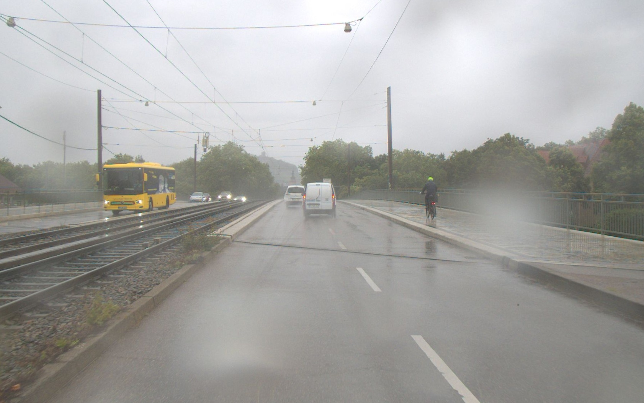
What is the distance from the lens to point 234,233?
19730 mm

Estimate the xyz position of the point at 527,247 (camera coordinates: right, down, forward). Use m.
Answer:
(4.97, 1.06, 15.06)

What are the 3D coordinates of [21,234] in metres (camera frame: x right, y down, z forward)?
(-9.96, 1.04, 20.35)

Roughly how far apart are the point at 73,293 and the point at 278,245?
29.1ft

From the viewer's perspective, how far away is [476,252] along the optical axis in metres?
15.9

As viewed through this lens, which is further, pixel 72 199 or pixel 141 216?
pixel 72 199

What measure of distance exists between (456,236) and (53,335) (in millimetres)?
14674

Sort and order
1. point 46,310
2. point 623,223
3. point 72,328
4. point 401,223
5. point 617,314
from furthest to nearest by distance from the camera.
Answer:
point 401,223 > point 623,223 > point 617,314 > point 46,310 > point 72,328

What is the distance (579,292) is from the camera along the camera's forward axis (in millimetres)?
10050

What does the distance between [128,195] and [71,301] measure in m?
32.3

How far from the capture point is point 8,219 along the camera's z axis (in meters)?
33.3

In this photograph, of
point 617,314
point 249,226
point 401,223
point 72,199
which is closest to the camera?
point 617,314

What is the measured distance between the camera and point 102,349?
5832 mm

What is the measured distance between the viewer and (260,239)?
64.4ft

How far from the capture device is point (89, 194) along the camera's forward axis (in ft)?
196

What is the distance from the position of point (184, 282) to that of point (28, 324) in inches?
134

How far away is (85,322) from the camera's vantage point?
6.88 m

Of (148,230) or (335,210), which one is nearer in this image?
(148,230)

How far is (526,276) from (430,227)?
36.9 feet

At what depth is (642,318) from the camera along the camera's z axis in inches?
321

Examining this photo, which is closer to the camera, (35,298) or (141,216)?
(35,298)

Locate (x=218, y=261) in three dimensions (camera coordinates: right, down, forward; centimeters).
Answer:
(-240, 132, 1425)

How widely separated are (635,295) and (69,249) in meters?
12.1
